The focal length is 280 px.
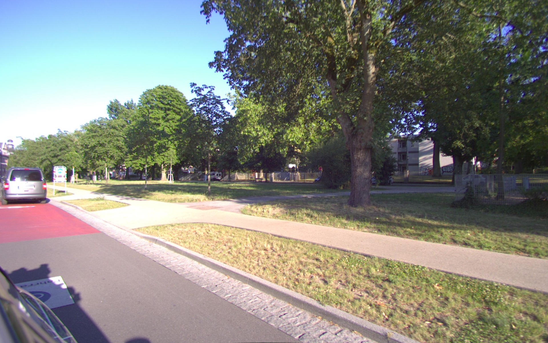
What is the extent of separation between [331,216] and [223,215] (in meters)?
3.69

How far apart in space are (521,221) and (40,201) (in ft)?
63.0

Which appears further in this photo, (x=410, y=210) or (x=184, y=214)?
(x=184, y=214)

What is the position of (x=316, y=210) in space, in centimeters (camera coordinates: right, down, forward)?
(148, 122, 894)

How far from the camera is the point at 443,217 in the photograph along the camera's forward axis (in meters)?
7.26

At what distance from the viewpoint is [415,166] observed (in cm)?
6520

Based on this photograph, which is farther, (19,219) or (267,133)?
(267,133)

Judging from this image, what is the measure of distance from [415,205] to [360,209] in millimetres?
2560

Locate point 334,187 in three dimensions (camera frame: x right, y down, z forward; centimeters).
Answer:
(513, 131, 2249)

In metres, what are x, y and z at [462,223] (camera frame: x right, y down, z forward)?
(4.41, 1.18, 6.51)

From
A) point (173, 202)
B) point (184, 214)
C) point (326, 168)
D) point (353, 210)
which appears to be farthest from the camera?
point (326, 168)

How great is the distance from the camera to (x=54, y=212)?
1155 cm

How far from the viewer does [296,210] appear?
9204mm

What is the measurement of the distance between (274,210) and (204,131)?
8.08m

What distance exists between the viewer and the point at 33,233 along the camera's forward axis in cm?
723

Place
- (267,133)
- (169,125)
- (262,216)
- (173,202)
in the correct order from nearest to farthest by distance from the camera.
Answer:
1. (262,216)
2. (173,202)
3. (267,133)
4. (169,125)

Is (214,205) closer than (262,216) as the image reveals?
No

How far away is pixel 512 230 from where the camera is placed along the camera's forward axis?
580cm

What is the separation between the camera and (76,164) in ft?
148

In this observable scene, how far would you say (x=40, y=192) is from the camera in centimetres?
1386

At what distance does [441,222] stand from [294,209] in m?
4.29

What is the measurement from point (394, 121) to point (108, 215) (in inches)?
414

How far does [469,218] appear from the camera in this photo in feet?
22.7
